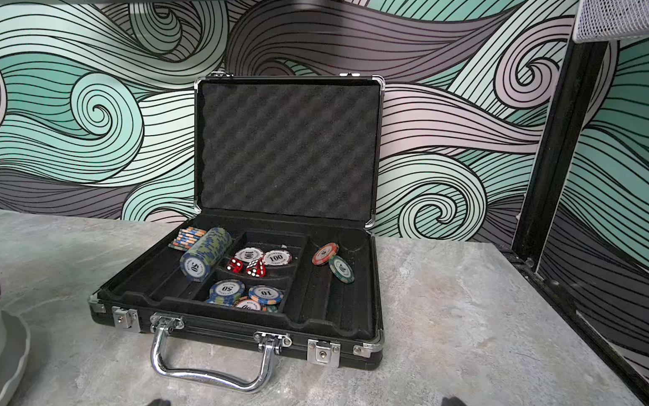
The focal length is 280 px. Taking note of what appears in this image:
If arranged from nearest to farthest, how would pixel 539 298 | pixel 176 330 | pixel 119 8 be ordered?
1. pixel 176 330
2. pixel 539 298
3. pixel 119 8

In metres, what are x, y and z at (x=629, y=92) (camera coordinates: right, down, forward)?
(0.355, -0.121, 0.364)

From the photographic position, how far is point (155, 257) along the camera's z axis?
0.330 meters

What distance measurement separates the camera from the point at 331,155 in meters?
0.435

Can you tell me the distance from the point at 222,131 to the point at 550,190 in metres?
0.504

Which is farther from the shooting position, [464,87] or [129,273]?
[464,87]

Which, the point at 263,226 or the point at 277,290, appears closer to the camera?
the point at 277,290

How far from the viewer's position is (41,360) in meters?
0.223

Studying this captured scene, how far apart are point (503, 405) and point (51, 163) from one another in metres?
0.750

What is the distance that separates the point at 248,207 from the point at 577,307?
47.8 cm

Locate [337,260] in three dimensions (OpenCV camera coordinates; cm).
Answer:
(1.5, 6.4, 34.3)

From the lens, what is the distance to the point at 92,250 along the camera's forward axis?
1.162 feet

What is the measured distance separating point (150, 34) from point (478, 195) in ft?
1.954

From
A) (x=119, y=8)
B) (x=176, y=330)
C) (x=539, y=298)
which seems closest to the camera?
(x=176, y=330)

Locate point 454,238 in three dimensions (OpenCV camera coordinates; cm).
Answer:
(22.8, 5.8, 52.8)

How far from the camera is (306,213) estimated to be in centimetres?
44.1

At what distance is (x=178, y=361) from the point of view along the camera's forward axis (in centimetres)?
23.3

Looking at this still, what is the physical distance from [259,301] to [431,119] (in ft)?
1.232

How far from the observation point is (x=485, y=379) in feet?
0.819

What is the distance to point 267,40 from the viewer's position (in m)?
0.426

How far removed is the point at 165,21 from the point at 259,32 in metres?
0.152

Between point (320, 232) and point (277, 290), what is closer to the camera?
point (277, 290)

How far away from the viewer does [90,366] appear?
0.223m
